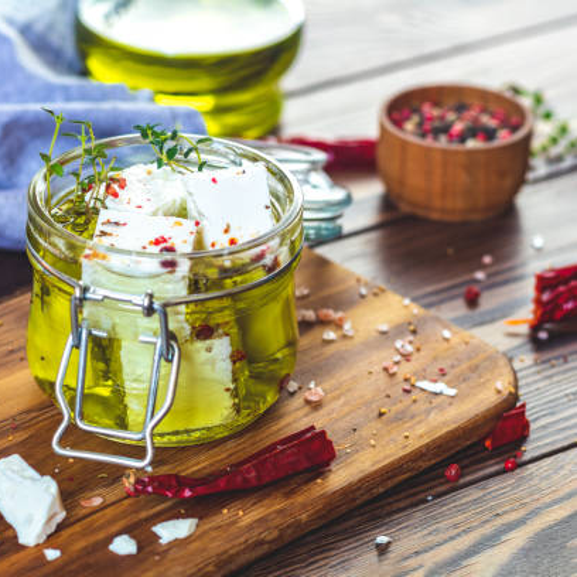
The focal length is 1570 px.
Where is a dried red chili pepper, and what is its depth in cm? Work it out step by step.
Location: (245, 471)
Opposite edges: (129, 494), (333, 446)
Span in the image = sqrt((333 - 129)^2 + (494 - 446)^2) = 210 px
Real span ≈ 7.6 cm
Depth = focal length * real span / span in the image = 1570 * 7.6 / 210 = 56.8 cm
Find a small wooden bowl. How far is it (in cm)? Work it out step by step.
Location: (451, 163)
Opposite edges: (376, 156), (528, 164)
Span in the image = sqrt((528 - 376)^2 + (164 - 156)^2) = 152 px
Real span ≈ 7.2 cm
Depth = focal length * real span / span in the image = 1570 * 7.2 / 152 = 74.4 cm
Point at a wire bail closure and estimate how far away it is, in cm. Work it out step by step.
Location: (81, 344)
Opposite edges: (109, 463), (122, 294)
Span in the image = sqrt((122 - 109)^2 + (463 - 294)^2) = 169 px
Real span ≈ 5.9 cm
Depth = focal length * real span / span in the image = 1570 * 5.9 / 169 = 54.8 cm
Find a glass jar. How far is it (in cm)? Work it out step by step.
Location: (163, 316)
Opposite edges: (27, 335), (293, 299)
Span in the image = sqrt((293 - 27)^2 + (335 - 299)^2) = 268 px
Real span ≈ 9.7 cm
Depth = focal length * real span / span in the image = 1570 * 9.7 / 268 = 56.8 cm
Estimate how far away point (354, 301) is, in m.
0.68
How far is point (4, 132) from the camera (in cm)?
74.6
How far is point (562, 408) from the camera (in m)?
0.63
